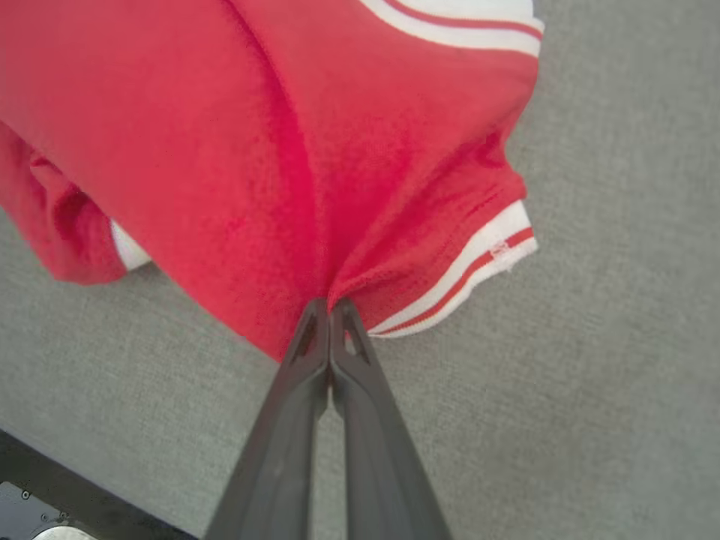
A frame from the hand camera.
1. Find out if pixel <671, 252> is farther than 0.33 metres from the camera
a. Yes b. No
b
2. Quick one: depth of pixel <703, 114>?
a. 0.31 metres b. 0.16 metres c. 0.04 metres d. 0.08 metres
b
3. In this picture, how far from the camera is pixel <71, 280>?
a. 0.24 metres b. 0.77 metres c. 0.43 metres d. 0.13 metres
d
